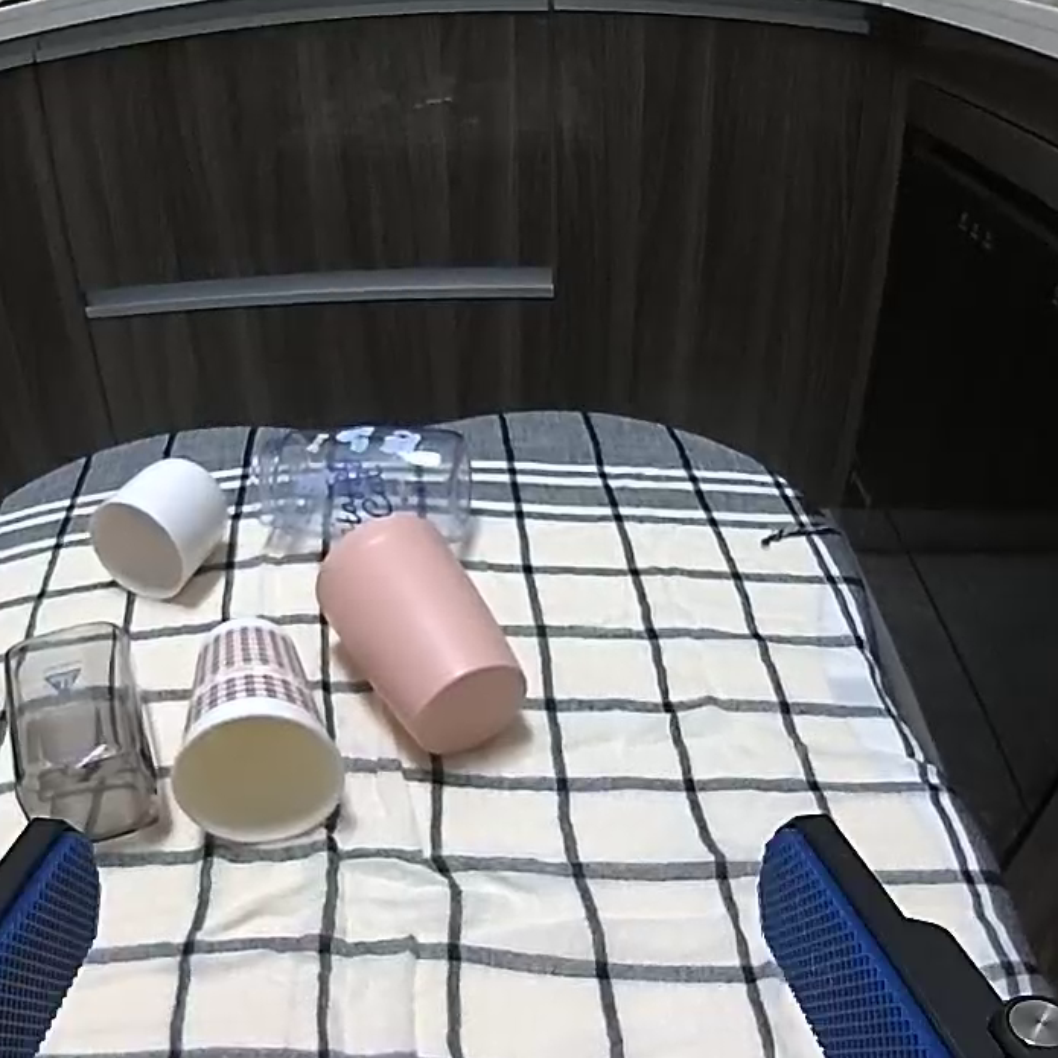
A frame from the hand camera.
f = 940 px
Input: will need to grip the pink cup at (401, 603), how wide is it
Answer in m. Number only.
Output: 0.066
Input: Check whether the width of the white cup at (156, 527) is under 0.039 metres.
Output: No.
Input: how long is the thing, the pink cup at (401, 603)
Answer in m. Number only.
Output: 0.125
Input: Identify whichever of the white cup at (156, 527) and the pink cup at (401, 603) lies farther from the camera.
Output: white cup
